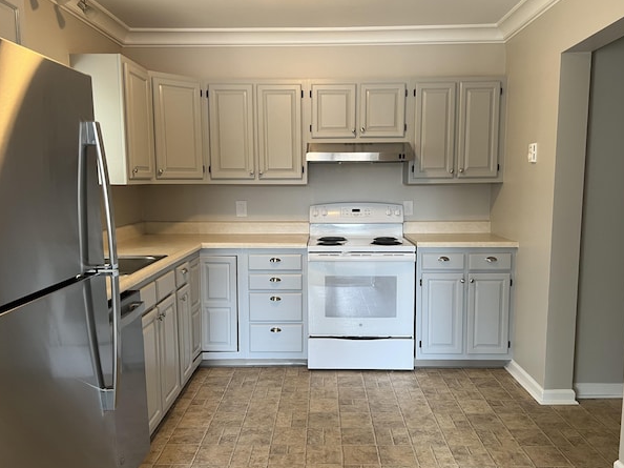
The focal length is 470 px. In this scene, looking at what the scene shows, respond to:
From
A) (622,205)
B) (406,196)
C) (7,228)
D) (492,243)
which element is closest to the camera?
(7,228)

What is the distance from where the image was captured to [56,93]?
1295 millimetres

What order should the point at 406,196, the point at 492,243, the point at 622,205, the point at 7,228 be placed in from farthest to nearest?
1. the point at 406,196
2. the point at 492,243
3. the point at 622,205
4. the point at 7,228

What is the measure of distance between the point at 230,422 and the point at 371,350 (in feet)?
3.73

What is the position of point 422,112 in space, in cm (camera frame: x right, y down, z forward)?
(83, -91, 350)

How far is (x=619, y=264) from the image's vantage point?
2791mm

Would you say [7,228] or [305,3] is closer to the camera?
[7,228]

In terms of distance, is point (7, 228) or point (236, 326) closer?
point (7, 228)

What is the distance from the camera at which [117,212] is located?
3393mm

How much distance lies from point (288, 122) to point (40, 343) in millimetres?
2641

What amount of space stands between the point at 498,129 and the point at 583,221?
103 cm

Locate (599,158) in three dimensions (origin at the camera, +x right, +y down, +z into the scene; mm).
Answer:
(1678, -441, 2711)

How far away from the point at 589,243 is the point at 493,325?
0.90 m

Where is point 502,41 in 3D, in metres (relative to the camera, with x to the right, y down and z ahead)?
(1.47, -1.48, 3.59)

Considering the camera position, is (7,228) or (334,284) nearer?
(7,228)

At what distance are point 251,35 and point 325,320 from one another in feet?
7.34

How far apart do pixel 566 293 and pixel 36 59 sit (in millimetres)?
2849

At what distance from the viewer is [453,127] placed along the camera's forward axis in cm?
350

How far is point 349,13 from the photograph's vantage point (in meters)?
3.22

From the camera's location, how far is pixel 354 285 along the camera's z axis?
332 centimetres

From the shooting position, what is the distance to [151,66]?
3748 mm

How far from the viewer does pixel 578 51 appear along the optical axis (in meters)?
2.61

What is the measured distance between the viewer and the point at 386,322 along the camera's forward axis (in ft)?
10.9
